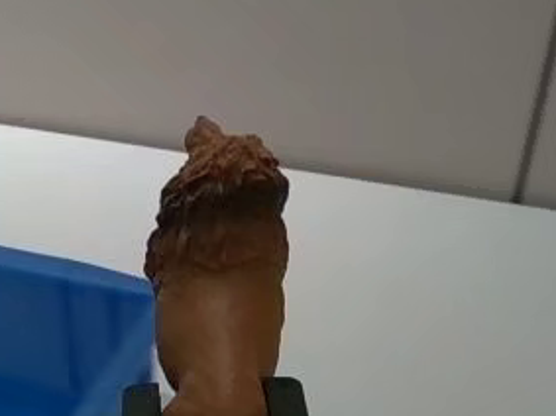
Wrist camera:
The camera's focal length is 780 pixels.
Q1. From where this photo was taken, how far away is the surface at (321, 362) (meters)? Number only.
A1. 0.404

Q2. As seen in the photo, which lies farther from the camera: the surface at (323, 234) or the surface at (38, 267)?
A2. surface at (323, 234)

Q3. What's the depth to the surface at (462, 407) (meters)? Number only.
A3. 0.384

